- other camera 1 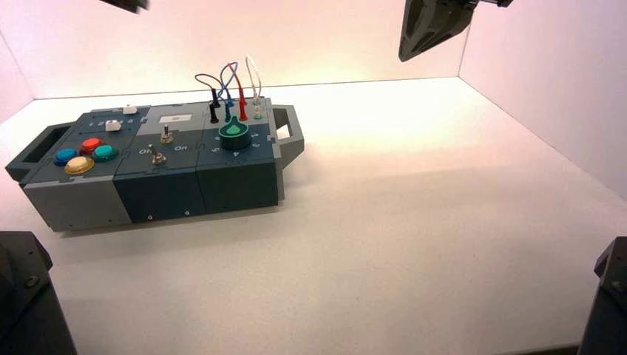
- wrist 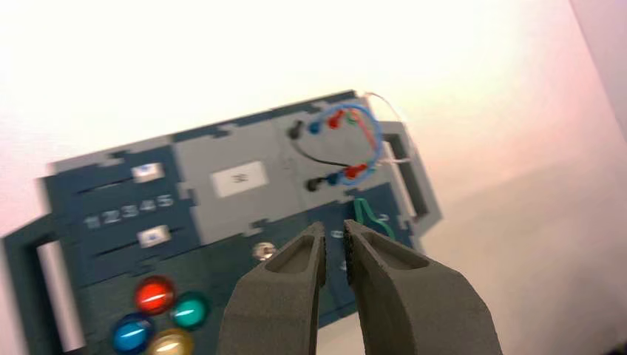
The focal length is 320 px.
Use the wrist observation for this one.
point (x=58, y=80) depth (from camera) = 35.7 cm
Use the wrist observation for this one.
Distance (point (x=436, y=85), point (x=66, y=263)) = 50.2 cm
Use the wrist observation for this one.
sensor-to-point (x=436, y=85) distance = 48.8 cm
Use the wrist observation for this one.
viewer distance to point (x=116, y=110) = 36.8 cm
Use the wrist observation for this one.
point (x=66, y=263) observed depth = 26.1 cm
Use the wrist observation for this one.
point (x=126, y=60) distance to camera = 38.0 cm
